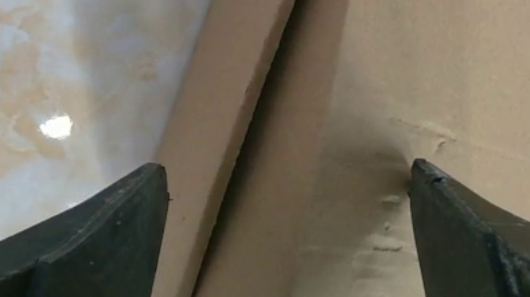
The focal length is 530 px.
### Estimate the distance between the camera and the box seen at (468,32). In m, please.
0.162m.

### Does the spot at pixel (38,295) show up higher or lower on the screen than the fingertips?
Lower.

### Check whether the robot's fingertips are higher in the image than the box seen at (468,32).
No.

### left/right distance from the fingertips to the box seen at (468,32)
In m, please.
0.056m right.

